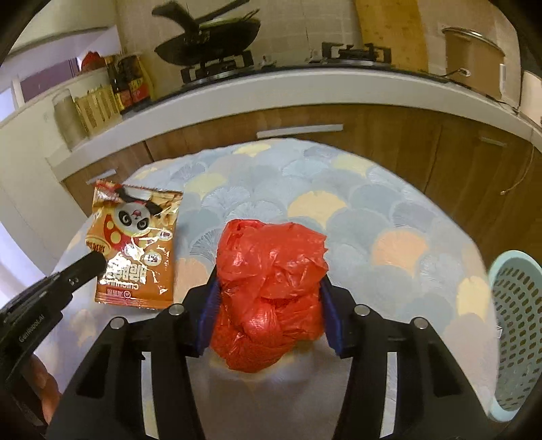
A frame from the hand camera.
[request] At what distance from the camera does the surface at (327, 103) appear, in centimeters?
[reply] Its depth is about 27.8 cm.
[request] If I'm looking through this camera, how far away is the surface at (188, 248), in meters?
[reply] 0.194 m, roughly.
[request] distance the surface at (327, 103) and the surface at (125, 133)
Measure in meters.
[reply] Roughly 0.375 m in a straight line.
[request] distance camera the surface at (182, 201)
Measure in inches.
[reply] 9.7 in or so.
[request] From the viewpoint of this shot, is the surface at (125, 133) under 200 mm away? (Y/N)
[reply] N
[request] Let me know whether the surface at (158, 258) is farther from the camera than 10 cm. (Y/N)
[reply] Y
